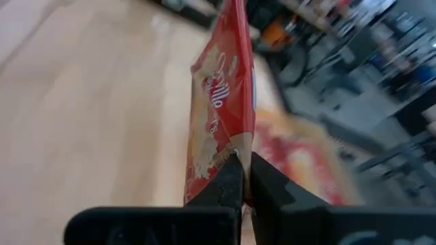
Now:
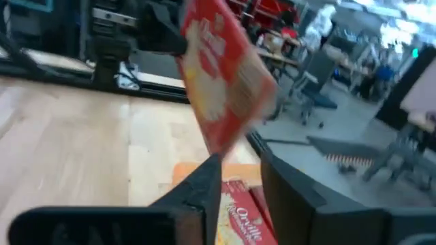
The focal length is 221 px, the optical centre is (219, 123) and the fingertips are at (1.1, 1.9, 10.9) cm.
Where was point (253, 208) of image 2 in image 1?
[277, 153]
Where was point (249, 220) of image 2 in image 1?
[273, 160]
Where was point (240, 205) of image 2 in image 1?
[268, 145]
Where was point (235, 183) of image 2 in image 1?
[264, 127]
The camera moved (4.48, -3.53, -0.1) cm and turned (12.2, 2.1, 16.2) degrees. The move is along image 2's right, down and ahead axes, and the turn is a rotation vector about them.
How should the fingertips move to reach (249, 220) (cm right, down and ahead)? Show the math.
In image 1: (273, 160)
Lens distortion: small
With the camera's turn undone = (273, 160) rotated by (-12.2, -2.1, -16.2) degrees = (282, 193)
Shift in x = 282 - 249 = 33 px
Pixels from centre = 282 - 219 = 63 px
Depth = (focal length · move right - pixels from centre · move ahead) / shift = (221 · 4.48 - 63 · (-0.1)) / 33 = (990.08 - (-6.3)) / 33 = 996.38 / 33 = 30.2 cm
Right of the camera ≈ 4.2 cm
Down from the camera ≈ 13.4 cm
Offset = (right, down, depth) - fingertips = (4.2, 13.4, 30.2) - (1.1, 1.9, 10.9) = (3.1, 11.5, 19.3) cm
Between the fingers? no
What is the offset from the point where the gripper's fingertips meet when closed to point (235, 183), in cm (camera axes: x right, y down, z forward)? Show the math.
In image 1: (264, 127)
Lens distortion: small
With the camera's turn undone = (264, 127) rotated by (-12.2, -2.1, -16.2) degrees = (263, 162)
Shift in x = 263 - 235 = 28 px
Pixels from centre = 263 - 219 = 44 px
Depth = (focal length · move right - pixels from centre · move ahead) / shift = (221 · 4.48 - 44 · (-0.1)) / 28 = (990.08 - (-4.4)) / 28 = 994.48 / 28 = 35.5 cm
Right of the camera = (x - centre x) · depth / focal length = (235 - 219) · 35.5 / 221 = 2.6 cm
Down from the camera = (y - centre y) · depth / focal length = (183 - 123) · 35.5 / 221 = 9.6 cm
Offset = (right, down, depth) - fingertips = (2.6, 9.6, 35.5) - (1.1, 1.9, 10.9) = (1.5, 7.7, 24.6) cm
Between the fingers? no
